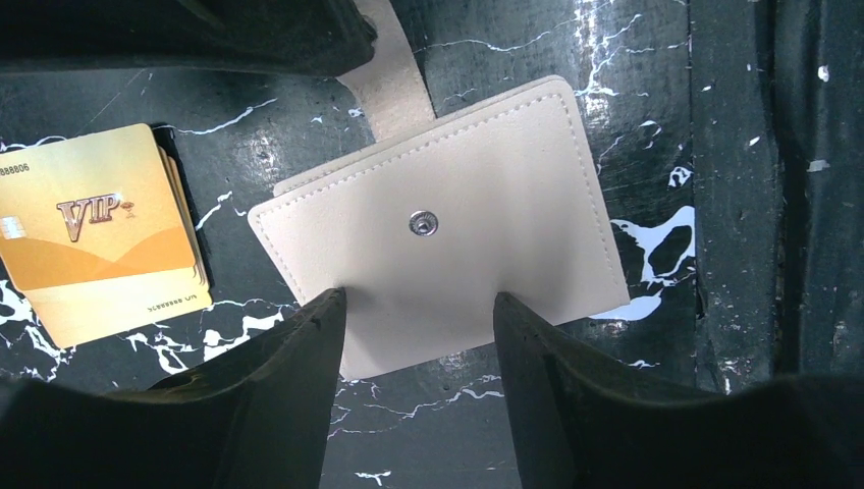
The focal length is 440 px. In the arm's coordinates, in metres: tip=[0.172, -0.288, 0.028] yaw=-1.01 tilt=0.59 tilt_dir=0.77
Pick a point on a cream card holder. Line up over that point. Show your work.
Cream card holder: at (490, 168)
Spot straight below the gripper: (416, 300)
Gap right in the image ≈ 0.022 m
Gap up in the image ≈ 0.045 m
Image right, in the arm's axes = (cos(yaw), sin(yaw)) = (cos(-1.01), sin(-1.01)) = (0.532, -0.847)
Image up, in the arm's axes = (-sin(yaw), cos(yaw)) = (0.847, 0.532)
Move = gap right × image right + gap up × image up = 0.022 × (0.532, -0.847) + 0.045 × (0.847, 0.532) = (0.050, 0.005) m
Goal = tip + move = (0.172, -0.288) + (0.050, 0.005) = (0.222, -0.283) m
Length of the move = √(0.050² + 0.005²) = 0.050 m
Lined up already (within 0.02 m)? 0.050 ≥ 0.02, so no
